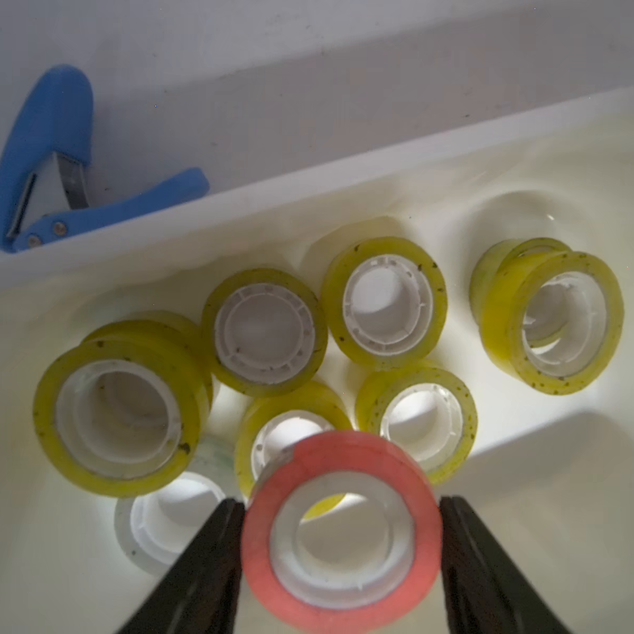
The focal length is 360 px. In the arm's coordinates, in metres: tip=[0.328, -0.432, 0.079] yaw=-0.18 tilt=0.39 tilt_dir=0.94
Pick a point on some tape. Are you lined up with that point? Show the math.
Tape: pixel (319, 599)
Where the gripper would land: (326, 438)
Gap right in the image ~ -0.008 m
Gap up in the image ~ -0.018 m
Image right, in the arm's axes = (cos(yaw), sin(yaw)) = (cos(-0.18), sin(-0.18)) = (0.984, -0.179)
Image up, in the arm's axes = (-sin(yaw), cos(yaw)) = (0.179, 0.984)
Move = gap right * image right + gap up * image up = -0.008 * (0.984, -0.179) + (-0.018) * (0.179, 0.984) = (-0.011, -0.016) m
Goal = tip + move = (0.328, -0.432) + (-0.011, -0.016) = (0.317, -0.448) m
Length of the move = sqrt((-0.011)**2 + (-0.016)**2) = 0.019 m
Lined up (within 0.02 m)? 0.019 < 0.02, so yes
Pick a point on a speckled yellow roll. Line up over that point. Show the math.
Speckled yellow roll: pixel (439, 450)
Where the gripper would land: (326, 438)
Gap right in the image ~ 0.048 m
Gap up in the image ~ -0.011 m
Image right, in the arm's axes = (cos(yaw), sin(yaw)) = (cos(-0.18), sin(-0.18)) = (0.984, -0.179)
Image up, in the arm's axes = (-sin(yaw), cos(yaw)) = (0.179, 0.984)
Move = gap right * image right + gap up * image up = 0.048 * (0.984, -0.179) + (-0.011) * (0.179, 0.984) = (0.045, -0.019) m
Goal = tip + move = (0.328, -0.432) + (0.045, -0.019) = (0.373, -0.451) m
Length of the move = sqrt(0.045**2 + (-0.019)**2) = 0.049 m
Already lined up (within 0.02 m)? 0.049 >= 0.02, so no
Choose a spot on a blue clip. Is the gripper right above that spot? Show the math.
Blue clip: pixel (52, 130)
Where the gripper would land: (326, 438)
Gap right in the image ~ -0.083 m
Gap up in the image ~ 0.101 m
Image right, in the arm's axes = (cos(yaw), sin(yaw)) = (cos(-0.18), sin(-0.18)) = (0.984, -0.179)
Image up, in the arm's axes = (-sin(yaw), cos(yaw)) = (0.179, 0.984)
Move = gap right * image right + gap up * image up = -0.083 * (0.984, -0.179) + 0.101 * (0.179, 0.984) = (-0.064, 0.114) m
Goal = tip + move = (0.328, -0.432) + (-0.064, 0.114) = (0.264, -0.318) m
Length of the move = sqrt((-0.064)**2 + 0.114**2) = 0.131 m
Lined up (within 0.02 m)? 0.131 >= 0.02, so no
